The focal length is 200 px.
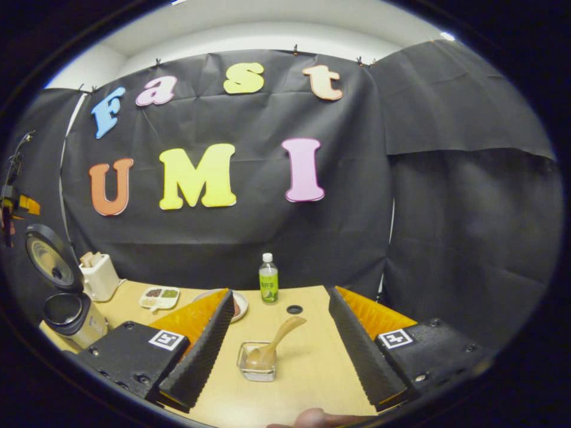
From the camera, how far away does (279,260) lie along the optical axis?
81.2 cm

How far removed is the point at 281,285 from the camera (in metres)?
0.823

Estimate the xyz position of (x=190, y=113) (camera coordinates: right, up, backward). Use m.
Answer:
(-0.434, 0.541, -0.692)

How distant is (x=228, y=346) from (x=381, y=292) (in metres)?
0.846

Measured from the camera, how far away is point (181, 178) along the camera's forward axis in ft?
2.376

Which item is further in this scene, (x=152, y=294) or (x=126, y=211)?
(x=126, y=211)

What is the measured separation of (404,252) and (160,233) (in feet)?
3.635

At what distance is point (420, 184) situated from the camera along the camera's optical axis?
64.7 centimetres

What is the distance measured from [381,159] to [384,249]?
501 mm

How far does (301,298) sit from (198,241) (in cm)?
49.5

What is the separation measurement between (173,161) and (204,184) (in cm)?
19.4

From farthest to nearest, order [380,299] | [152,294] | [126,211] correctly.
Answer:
[380,299]
[126,211]
[152,294]

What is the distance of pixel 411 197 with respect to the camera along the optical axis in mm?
703

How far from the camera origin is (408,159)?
2.288 ft

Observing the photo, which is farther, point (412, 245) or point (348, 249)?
point (348, 249)

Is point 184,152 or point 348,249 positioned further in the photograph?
point 348,249

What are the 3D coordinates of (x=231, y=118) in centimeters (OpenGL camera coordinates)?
(-23.6, 49.2, -73.6)

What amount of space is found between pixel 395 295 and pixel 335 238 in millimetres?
471

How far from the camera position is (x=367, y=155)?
81.7cm

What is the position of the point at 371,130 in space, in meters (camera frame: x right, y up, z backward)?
(0.435, 0.473, -0.799)

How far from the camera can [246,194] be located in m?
0.773

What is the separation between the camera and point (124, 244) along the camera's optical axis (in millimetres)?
666

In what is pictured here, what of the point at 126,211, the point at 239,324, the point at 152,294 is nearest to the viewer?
the point at 239,324
